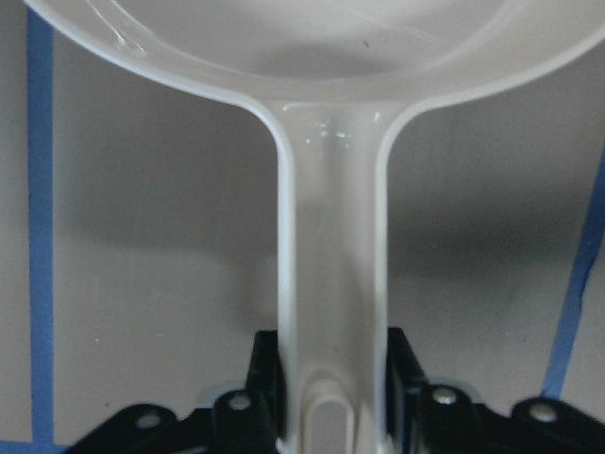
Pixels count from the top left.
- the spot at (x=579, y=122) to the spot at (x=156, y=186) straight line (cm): 18
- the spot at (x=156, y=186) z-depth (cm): 21
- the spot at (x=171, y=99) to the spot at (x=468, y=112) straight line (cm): 12
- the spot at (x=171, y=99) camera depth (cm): 20
